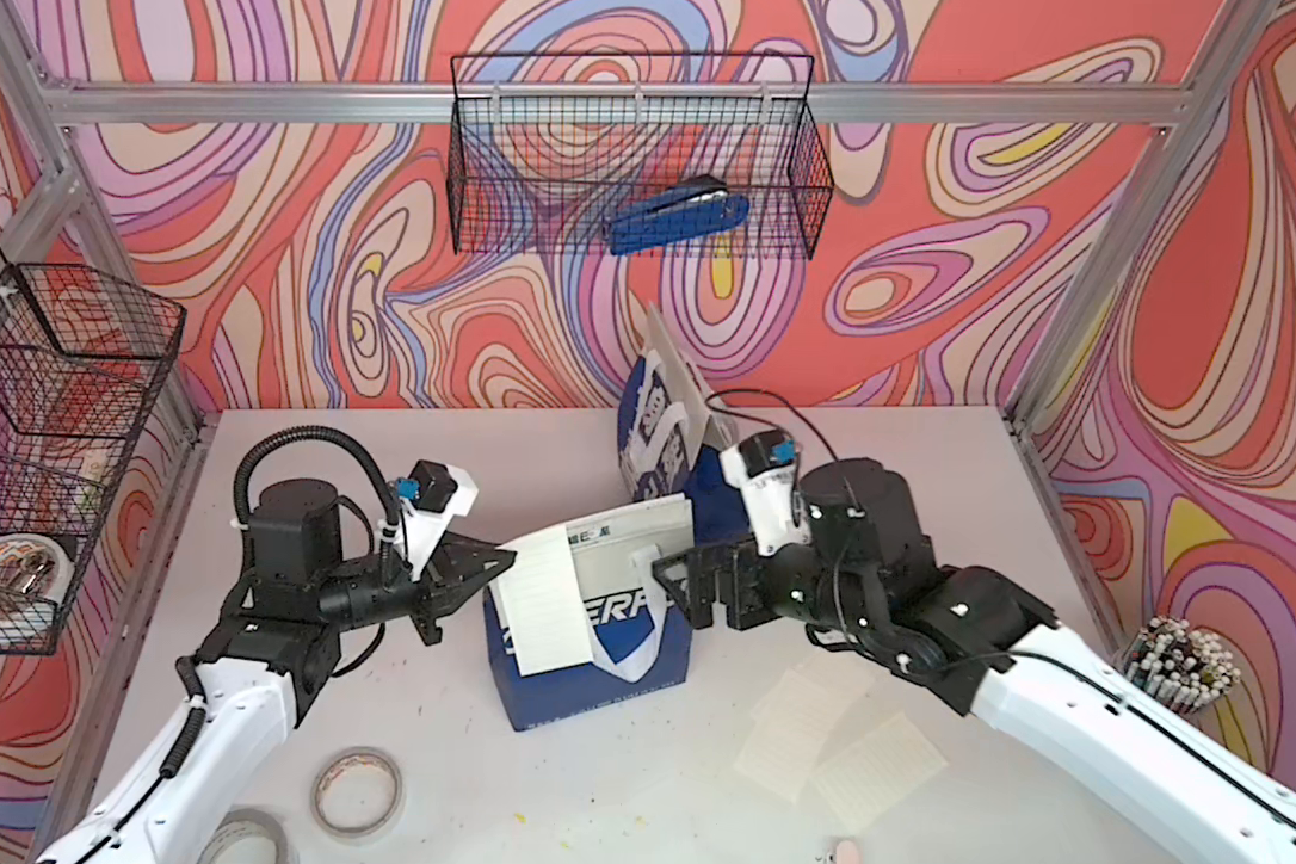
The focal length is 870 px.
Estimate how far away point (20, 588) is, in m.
0.723
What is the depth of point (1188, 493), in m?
0.939
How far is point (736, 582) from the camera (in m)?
0.658
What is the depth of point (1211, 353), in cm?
89.7
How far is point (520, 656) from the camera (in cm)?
81.0
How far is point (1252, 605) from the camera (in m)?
0.850
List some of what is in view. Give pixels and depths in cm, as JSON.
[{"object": "pink white mini stapler", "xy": [846, 856], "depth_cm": 82.0}, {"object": "beige tape roll", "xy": [357, 792], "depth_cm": 89.0}, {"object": "blue stapler in basket", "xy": [693, 209], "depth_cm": 91.0}]
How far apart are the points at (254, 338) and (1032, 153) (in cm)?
97.0
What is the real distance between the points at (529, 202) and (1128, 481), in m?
0.784
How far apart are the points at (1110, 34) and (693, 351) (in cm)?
55.6
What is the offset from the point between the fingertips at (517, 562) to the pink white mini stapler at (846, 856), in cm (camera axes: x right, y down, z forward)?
30.6, 27.9, 5.1
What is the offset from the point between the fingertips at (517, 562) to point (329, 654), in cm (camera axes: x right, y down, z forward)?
-13.1, 5.9, -12.6
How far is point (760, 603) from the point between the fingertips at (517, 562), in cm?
21.8
